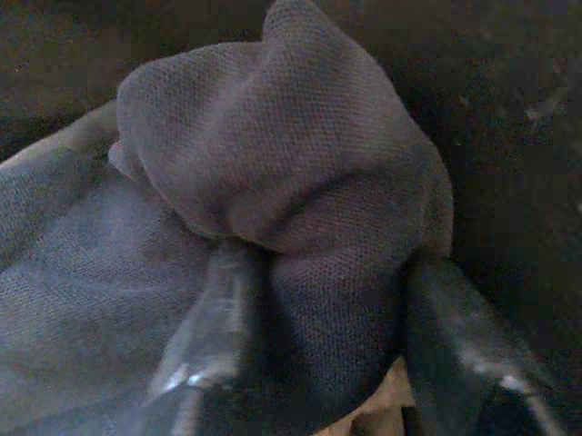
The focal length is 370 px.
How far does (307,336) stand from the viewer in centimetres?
7.8

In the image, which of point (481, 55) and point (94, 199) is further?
point (94, 199)

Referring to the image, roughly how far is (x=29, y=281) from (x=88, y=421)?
0.131 ft

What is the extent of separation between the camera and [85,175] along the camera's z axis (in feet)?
0.351

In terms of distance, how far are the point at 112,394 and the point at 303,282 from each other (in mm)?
62

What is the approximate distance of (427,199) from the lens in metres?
0.078

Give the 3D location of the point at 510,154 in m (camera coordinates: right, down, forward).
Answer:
(0.048, -0.015, 0.079)

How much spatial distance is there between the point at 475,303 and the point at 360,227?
2.5cm

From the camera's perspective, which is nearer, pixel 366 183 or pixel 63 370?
pixel 366 183

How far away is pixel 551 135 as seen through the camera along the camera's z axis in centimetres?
7.1

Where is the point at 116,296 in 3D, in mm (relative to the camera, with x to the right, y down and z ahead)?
(-44, 18, 91)

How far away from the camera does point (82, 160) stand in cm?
10.8

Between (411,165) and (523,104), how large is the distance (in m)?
0.028

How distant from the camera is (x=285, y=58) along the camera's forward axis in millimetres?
65

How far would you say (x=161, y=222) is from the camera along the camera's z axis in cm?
9.4

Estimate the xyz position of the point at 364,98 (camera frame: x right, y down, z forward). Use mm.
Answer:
(13, -23, 68)

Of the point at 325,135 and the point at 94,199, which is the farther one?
the point at 94,199

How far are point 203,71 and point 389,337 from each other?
68mm

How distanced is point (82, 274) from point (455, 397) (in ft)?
0.294

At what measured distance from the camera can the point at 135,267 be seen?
9.3cm

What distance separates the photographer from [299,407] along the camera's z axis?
0.258 ft
